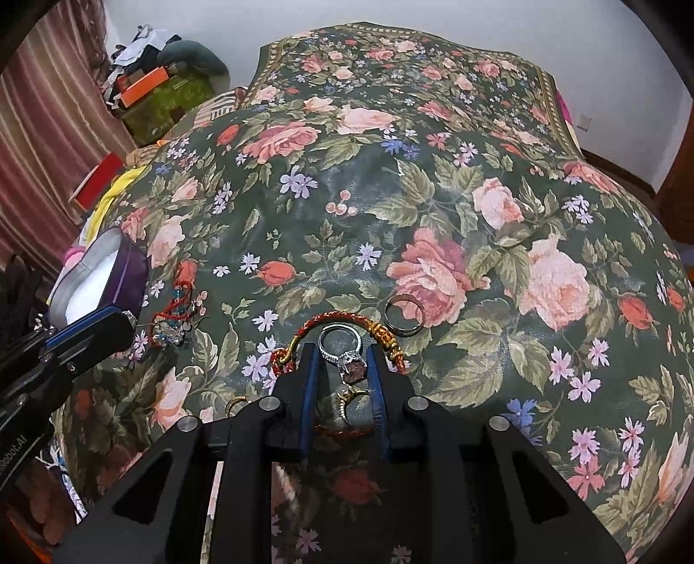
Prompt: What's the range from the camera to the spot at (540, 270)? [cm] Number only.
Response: 10.7

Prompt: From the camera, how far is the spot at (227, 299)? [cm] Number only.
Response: 14.8

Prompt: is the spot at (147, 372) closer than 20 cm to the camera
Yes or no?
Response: yes

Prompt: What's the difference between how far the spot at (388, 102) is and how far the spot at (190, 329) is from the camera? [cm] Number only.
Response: 13.4

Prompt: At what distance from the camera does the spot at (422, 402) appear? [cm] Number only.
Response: 7.6

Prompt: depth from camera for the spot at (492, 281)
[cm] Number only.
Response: 12.2

